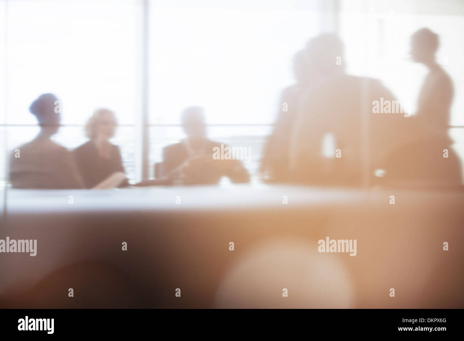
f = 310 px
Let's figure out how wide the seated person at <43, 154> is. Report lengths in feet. 1.3 feet
